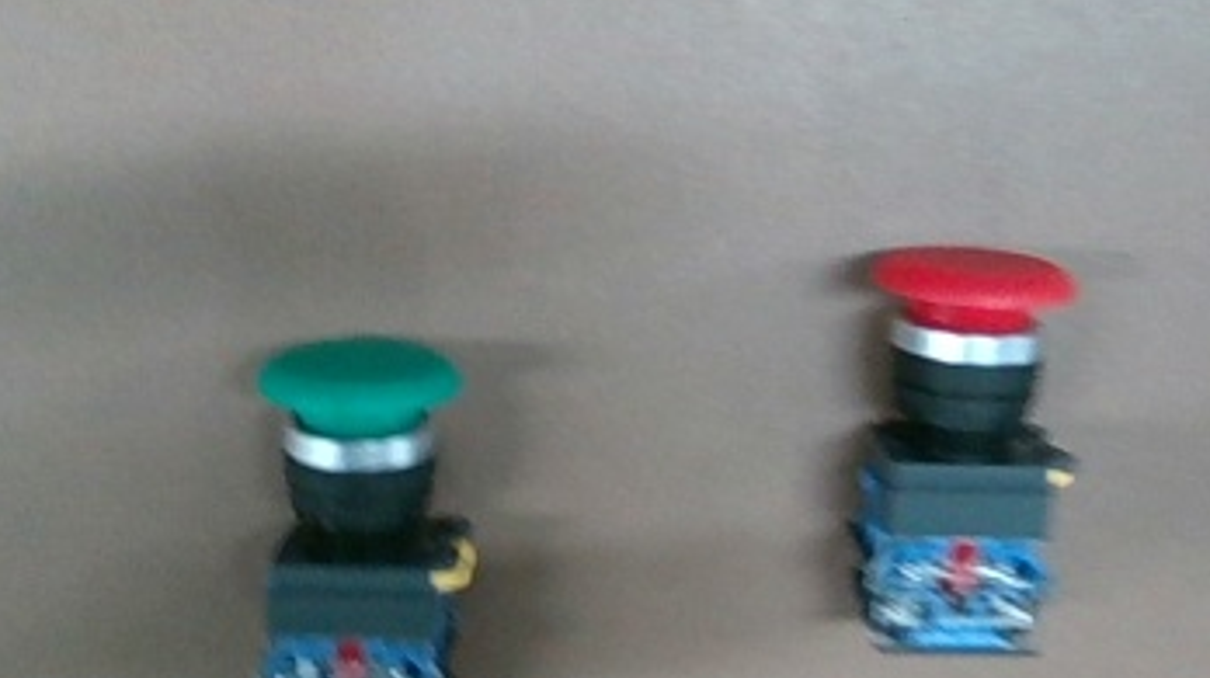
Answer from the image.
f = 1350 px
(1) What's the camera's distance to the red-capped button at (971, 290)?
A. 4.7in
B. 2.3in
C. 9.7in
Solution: C. 9.7in
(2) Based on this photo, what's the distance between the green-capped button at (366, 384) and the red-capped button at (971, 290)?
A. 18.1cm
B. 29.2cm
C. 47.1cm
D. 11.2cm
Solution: D. 11.2cm
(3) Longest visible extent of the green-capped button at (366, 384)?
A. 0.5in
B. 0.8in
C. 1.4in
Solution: C. 1.4in
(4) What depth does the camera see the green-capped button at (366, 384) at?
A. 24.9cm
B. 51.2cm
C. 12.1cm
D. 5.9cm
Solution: A. 24.9cm
